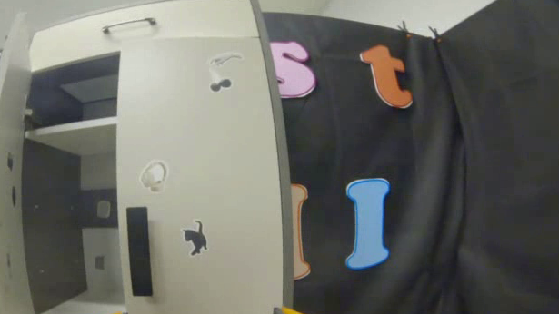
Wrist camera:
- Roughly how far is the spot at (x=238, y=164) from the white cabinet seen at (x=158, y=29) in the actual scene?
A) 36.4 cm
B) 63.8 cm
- A
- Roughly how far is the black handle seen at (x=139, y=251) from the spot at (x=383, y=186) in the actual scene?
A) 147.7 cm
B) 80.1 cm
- B
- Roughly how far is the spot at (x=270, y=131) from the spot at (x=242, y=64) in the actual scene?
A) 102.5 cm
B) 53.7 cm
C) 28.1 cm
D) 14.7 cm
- D
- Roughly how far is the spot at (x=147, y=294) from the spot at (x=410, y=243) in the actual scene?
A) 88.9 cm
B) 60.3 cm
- A
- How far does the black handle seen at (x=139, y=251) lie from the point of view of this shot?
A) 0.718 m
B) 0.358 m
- B
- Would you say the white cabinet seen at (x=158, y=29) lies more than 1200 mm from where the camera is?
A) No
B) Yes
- A
